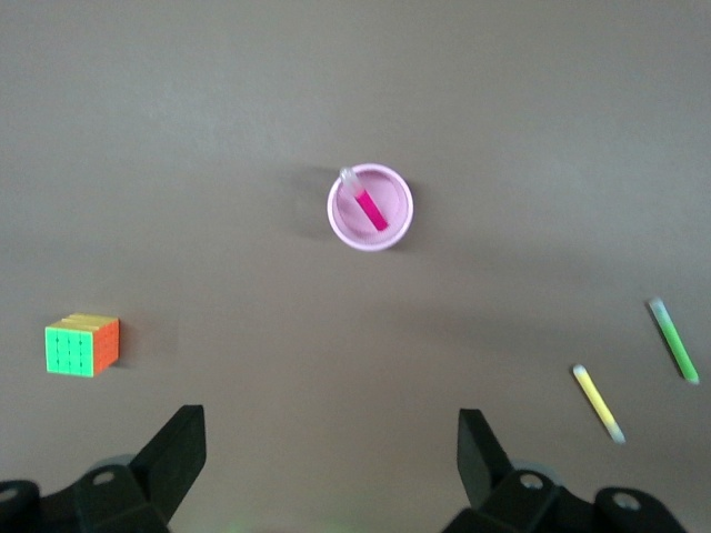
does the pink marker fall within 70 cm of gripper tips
Yes.

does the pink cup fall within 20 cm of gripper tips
No.

